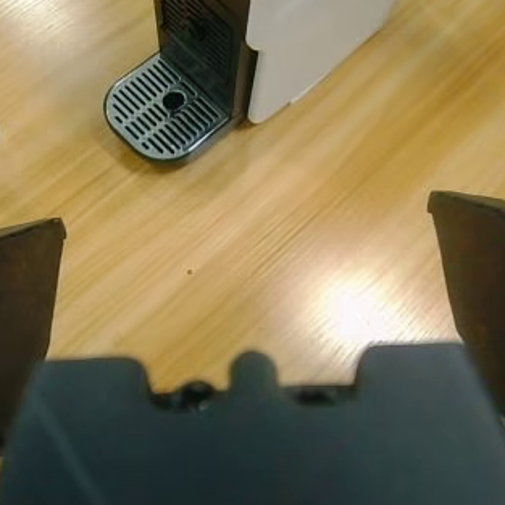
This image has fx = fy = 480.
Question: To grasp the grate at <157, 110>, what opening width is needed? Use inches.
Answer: I'd put it at 3.3 inches.

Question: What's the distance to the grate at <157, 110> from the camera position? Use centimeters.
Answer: 37.9 centimeters.

